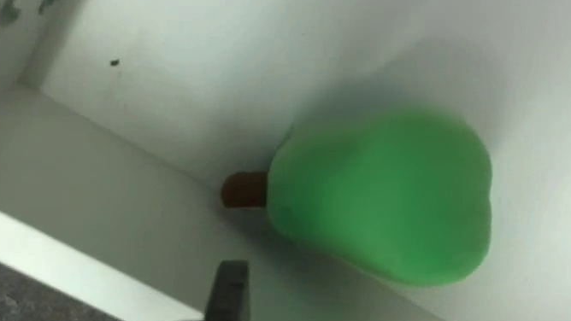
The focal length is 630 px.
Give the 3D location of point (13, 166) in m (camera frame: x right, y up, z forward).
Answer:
(-0.076, -0.002, 0.177)

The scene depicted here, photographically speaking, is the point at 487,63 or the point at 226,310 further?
the point at 487,63

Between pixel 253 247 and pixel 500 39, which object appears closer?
pixel 253 247

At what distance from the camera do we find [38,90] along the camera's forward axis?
9.34 inches

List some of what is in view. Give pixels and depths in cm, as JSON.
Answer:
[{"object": "brown stem", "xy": [244, 189], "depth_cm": 23.9}, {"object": "green pear", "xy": [382, 196], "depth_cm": 20.3}]

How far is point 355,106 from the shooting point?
0.253m

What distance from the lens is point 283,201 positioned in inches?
8.70

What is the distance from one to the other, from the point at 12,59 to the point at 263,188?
0.094 metres

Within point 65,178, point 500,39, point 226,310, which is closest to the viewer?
point 226,310

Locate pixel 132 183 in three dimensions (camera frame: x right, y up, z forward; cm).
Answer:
(-5.2, -0.8, 21.5)

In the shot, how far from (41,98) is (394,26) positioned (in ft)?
0.443

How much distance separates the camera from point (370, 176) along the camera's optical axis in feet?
0.669

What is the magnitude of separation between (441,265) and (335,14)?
10.2 cm

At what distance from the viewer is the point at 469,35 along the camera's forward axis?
25.0cm

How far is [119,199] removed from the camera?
19.8 cm

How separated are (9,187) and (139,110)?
8.4 centimetres

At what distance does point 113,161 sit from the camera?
22.2cm

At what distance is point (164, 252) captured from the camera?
185mm
